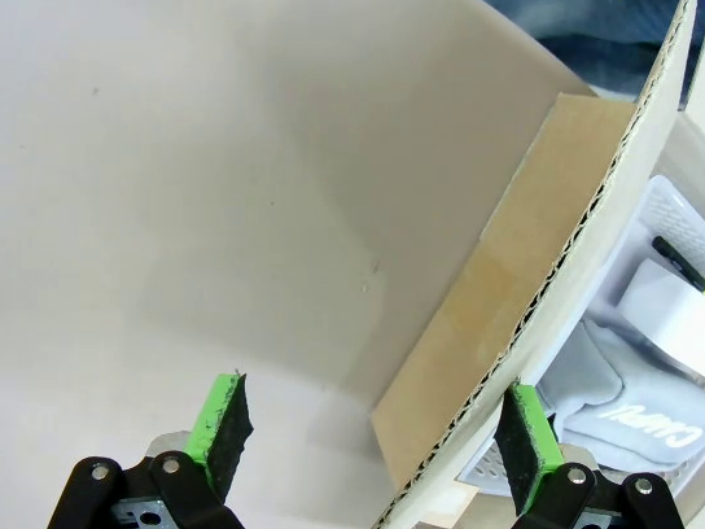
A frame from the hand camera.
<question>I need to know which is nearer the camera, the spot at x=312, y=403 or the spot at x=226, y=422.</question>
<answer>the spot at x=226, y=422</answer>
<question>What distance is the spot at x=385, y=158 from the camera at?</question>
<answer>roughly 26.1 centimetres</answer>
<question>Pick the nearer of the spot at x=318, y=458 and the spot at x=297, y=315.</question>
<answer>the spot at x=297, y=315</answer>
